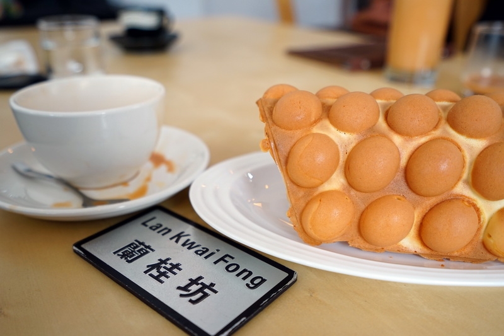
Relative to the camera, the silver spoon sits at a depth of 429 millimeters.
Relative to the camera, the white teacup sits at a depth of 389 millimeters.
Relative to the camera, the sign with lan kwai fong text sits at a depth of 341 millimeters.
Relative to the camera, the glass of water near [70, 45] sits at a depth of 728 millimeters.
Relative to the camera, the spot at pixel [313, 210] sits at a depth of 337 millimeters.
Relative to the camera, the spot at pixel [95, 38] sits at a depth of 736 millimeters.
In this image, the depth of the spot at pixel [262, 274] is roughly 338 millimeters.
